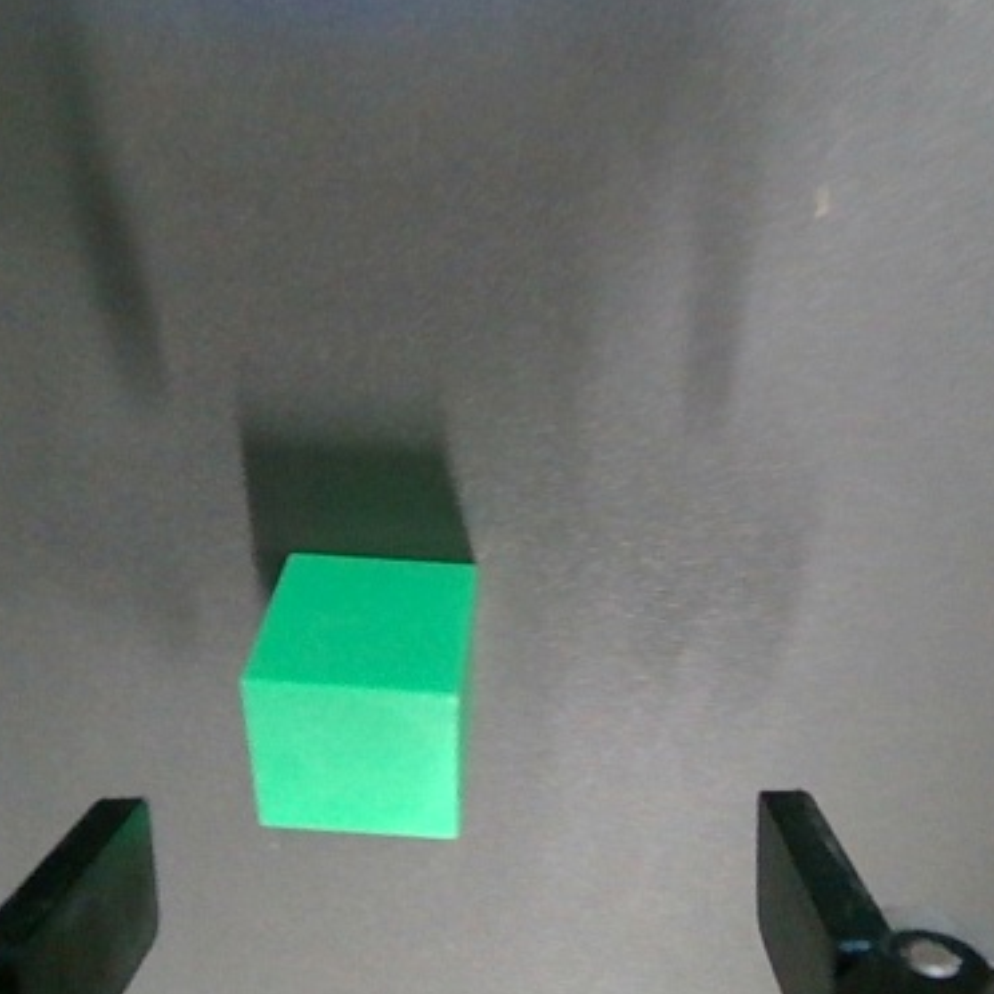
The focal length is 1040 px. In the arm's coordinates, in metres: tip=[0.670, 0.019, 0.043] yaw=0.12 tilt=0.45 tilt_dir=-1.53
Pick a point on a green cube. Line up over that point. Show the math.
Green cube: pixel (359, 696)
Spot straight below the gripper: (466, 790)
Gap right in the image ≈ -0.017 m
Gap up in the image ≈ 0.021 m
Image right, in the arm's axes = (cos(yaw), sin(yaw)) = (cos(0.12), sin(0.12)) = (0.993, 0.120)
Image up, in the arm's axes = (-sin(yaw), cos(yaw)) = (-0.120, 0.993)
Move = gap right · image right + gap up · image up = -0.017 · (0.993, 0.120) + 0.021 · (-0.120, 0.993) = (-0.019, 0.019) m
Goal = tip + move = (0.670, 0.019) + (-0.019, 0.019) = (0.651, 0.038) m
Length of the move = √((-0.019)² + 0.019²) = 0.027 m
Already lined up (within 0.02 m)? 0.027 ≥ 0.02, so no
